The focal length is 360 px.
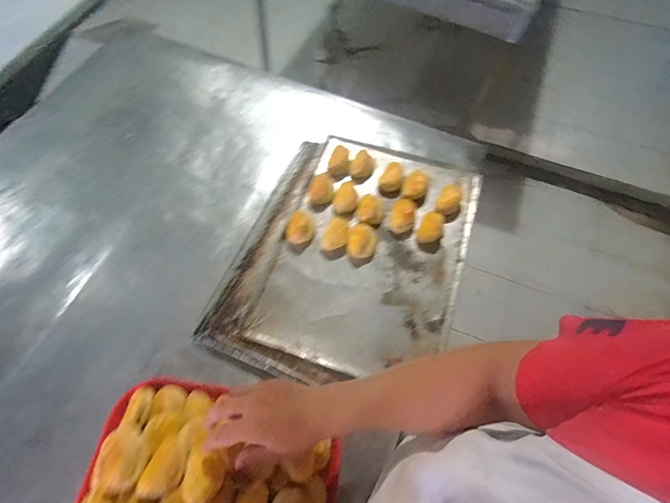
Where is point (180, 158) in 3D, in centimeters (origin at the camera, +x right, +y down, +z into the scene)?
(-32.3, -19.4, 74.4)

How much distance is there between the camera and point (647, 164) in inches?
70.05

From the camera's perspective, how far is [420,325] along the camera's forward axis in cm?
59.4

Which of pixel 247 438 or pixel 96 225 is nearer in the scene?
pixel 247 438

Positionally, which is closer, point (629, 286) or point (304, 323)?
point (304, 323)

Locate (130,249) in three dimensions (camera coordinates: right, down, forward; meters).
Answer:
(-0.383, -0.003, 0.665)

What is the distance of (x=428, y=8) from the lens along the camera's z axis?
119.9cm

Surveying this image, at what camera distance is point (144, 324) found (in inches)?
24.31

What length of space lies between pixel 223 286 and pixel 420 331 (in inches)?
13.84

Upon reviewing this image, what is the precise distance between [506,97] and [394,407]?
1.96 meters

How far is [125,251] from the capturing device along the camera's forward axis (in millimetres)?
662

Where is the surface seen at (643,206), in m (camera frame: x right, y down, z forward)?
(1.492, -0.216, 1.728)

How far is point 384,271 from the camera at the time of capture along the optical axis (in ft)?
2.10

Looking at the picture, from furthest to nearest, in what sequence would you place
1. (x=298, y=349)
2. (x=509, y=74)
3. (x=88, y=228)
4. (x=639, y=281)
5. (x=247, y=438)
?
(x=509, y=74) > (x=639, y=281) > (x=88, y=228) > (x=298, y=349) > (x=247, y=438)

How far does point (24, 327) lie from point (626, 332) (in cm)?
82.8

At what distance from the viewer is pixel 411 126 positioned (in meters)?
0.81

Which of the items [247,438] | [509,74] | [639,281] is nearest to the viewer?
[247,438]

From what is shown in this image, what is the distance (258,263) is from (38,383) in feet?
1.30

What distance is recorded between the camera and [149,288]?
64.1cm

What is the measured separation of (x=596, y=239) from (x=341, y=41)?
5.502 ft

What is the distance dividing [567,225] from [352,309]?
1.54 m

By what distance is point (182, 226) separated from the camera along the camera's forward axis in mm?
697

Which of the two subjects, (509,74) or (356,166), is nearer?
(356,166)
